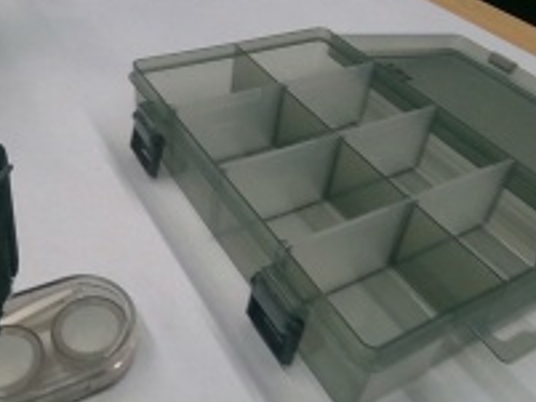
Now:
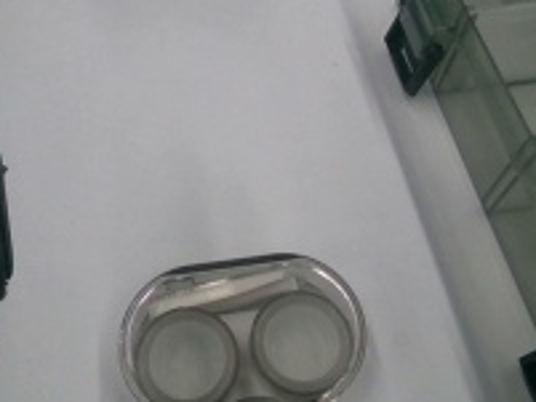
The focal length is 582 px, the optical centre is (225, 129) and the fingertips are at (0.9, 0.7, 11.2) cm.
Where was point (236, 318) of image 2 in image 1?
[40, 326]
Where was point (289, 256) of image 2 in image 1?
[75, 277]
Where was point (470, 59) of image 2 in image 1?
[182, 141]
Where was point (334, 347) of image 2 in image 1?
[114, 327]
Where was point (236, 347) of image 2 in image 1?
[41, 344]
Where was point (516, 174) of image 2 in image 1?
[222, 203]
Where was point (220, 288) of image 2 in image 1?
[26, 308]
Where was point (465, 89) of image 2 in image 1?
[188, 165]
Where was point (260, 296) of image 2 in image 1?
[56, 308]
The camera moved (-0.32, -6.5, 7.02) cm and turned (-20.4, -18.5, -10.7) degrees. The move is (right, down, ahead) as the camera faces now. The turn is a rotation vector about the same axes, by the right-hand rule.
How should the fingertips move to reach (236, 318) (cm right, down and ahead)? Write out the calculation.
In image 1: (40, 326)
Lens distortion: small
Without the rotation = (40, 326) rotated by (20.4, 18.5, 10.7) degrees = (227, 90)
Shift in y = 90 - 318 = -228 px
Pixels from centre = 90 - 129 = -39 px
Depth = (focal length * move down - pixels from centre * move ahead) / shift = (582 * (-6.5) - (-39) * 7.02) / (-228) = (-3783 - (-273.78)) / (-228) = -3509.22 / (-228) = 15.4 cm
Right of the camera = (x - centre x) * depth / focal length = (236 - 225) * 15.4 / 582 = 0.3 cm
Down from the camera = (y - centre y) * depth / focal length = (318 - 129) * 15.4 / 582 = 5.0 cm
From the fingertips = (right, down, depth) - fingertips = (0.3, 5.0, 15.4) - (0.9, 0.7, 11.2) = (-0.6, 4.3, 4.2) cm
Between the fingers? no
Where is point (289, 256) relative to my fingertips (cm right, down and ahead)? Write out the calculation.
In image 1: (75, 277)
Lens distortion: small
Without the rotation = (75, 277) rotated by (20.4, 18.5, 10.7) degrees = (264, 53)
Shift in y = 53 - 256 = -203 px
Pixels from centre = 53 - 129 = -76 px
Depth = (focal length * move down - pixels from centre * move ahead) / shift = (582 * (-6.5) - (-76) * 7.02) / (-203) = (-3783 - (-533.52)) / (-203) = -3249.48 / (-203) = 16.0 cm
Right of the camera = (x - centre x) * depth / focal length = (289 - 225) * 16.0 / 582 = 1.8 cm
Down from the camera = (y - centre y) * depth / focal length = (256 - 129) * 16.0 / 582 = 3.5 cm
From the fingertips = (right, down, depth) - fingertips = (1.8, 3.5, 16.0) - (0.9, 0.7, 11.2) = (0.9, 2.8, 4.8) cm
Between the fingers? no
